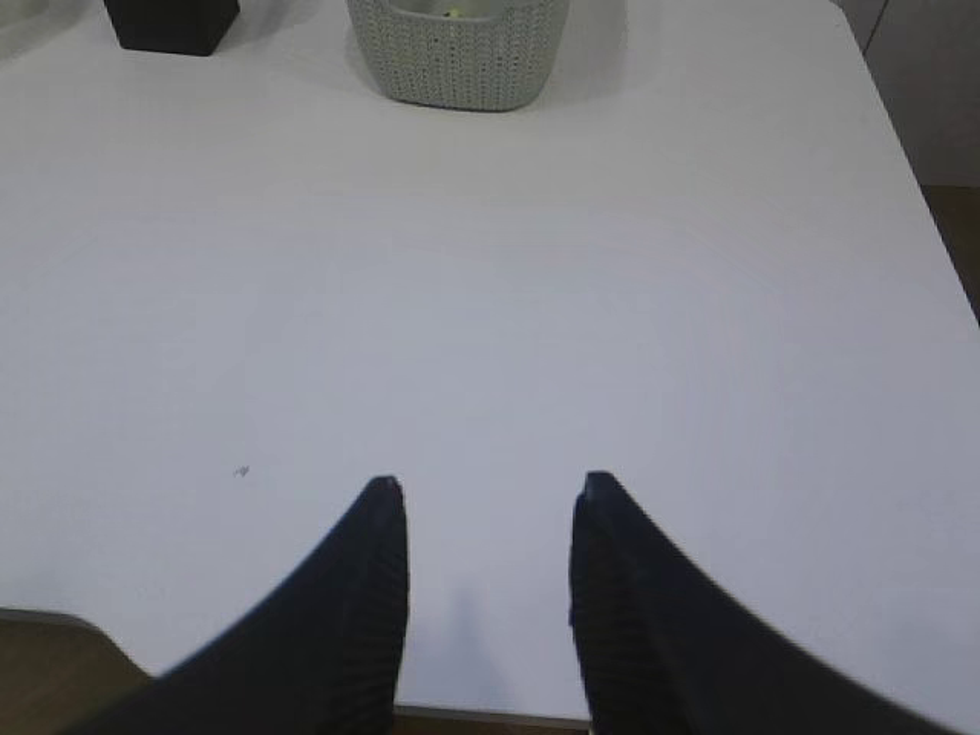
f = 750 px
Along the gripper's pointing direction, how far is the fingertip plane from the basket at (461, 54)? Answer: That'd be 0.434 m.
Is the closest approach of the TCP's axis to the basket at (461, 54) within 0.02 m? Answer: no
